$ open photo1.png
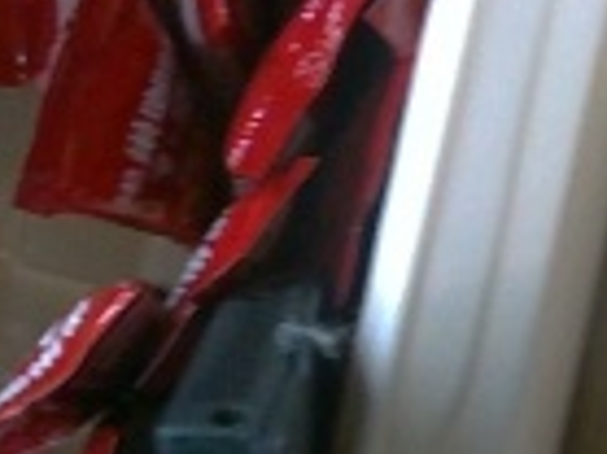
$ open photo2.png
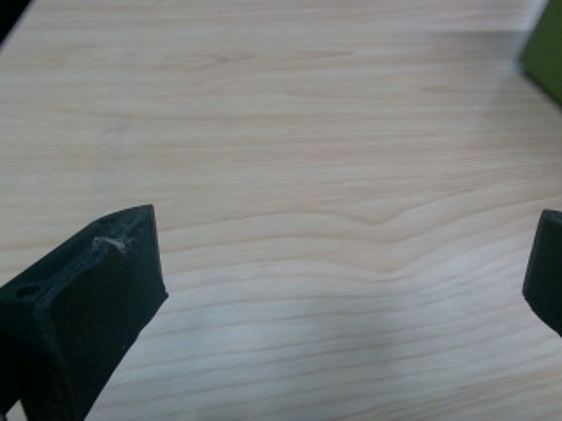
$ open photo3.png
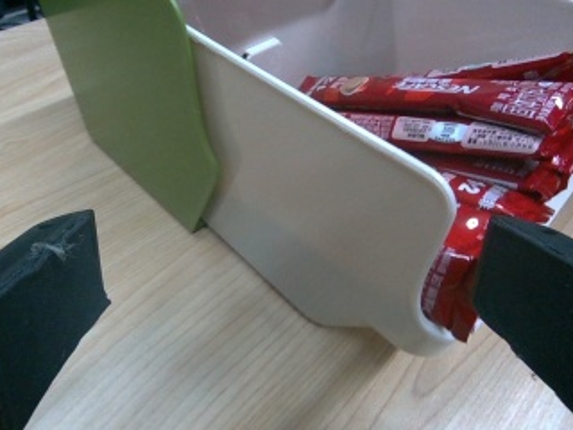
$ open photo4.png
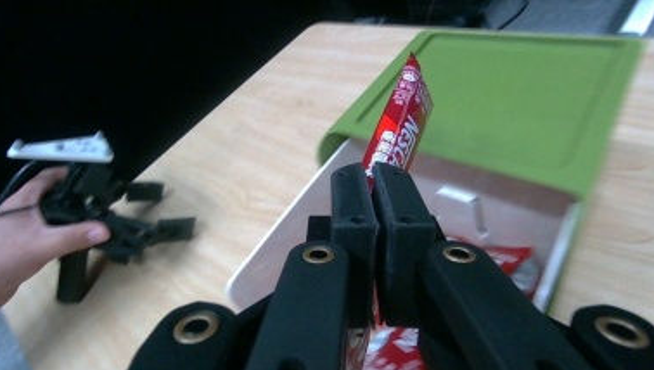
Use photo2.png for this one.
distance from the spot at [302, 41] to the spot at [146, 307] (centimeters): 25.8
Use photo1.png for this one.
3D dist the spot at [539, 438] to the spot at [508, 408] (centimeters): 6.0
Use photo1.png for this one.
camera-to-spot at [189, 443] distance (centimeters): 7.2
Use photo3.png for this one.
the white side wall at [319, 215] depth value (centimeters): 11.9
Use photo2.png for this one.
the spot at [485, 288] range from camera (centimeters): 14.9
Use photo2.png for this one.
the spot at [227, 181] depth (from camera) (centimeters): 18.8
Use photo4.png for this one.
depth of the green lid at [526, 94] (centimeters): 20.8
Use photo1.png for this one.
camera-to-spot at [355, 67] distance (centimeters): 9.4
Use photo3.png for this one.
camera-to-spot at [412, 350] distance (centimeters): 14.0
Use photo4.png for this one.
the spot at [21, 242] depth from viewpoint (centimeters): 30.5
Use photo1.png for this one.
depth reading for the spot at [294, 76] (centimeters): 9.0
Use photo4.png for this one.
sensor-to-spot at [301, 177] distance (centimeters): 40.7
